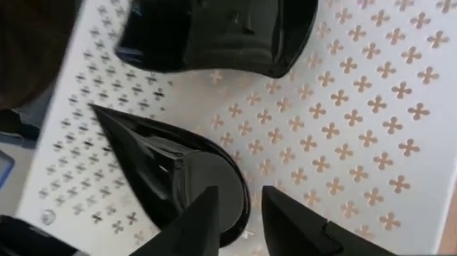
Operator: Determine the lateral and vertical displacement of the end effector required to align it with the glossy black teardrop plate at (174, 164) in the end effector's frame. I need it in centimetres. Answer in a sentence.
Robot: It needs 3.3 cm to the left and 0.2 cm up.
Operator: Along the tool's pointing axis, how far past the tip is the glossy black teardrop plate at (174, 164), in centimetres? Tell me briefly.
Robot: Roughly 3.1 cm.
